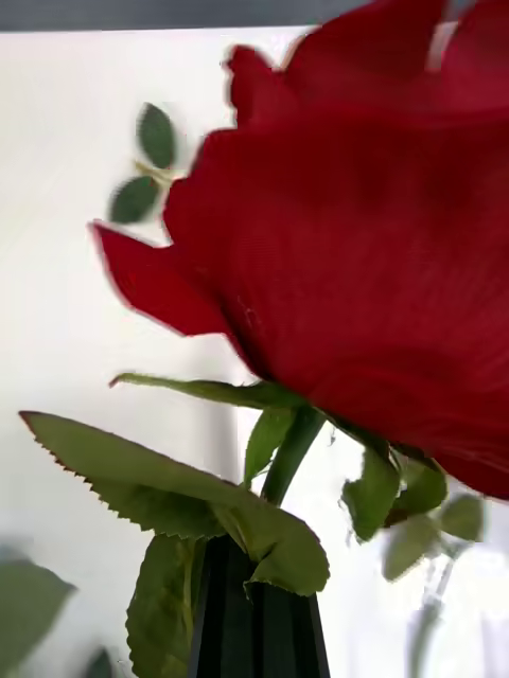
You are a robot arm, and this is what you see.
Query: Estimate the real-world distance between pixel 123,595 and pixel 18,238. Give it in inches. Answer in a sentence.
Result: The real-world distance between pixel 123,595 and pixel 18,238 is approximately 11.3 in.
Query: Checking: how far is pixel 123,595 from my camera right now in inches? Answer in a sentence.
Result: Pixel 123,595 has a depth from the camera of 12.5 in.
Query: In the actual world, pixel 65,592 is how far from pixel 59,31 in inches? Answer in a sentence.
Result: Taking depth into account, pixel 65,592 and pixel 59,31 are 17.2 in apart.
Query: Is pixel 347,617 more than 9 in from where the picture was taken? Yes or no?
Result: Yes.
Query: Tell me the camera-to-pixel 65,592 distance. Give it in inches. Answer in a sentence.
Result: The camera sees pixel 65,592 at a depth of 12.5 in.
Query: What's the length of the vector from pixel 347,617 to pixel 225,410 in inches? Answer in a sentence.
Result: Pixel 347,617 and pixel 225,410 sit about 7.3 in from each other.
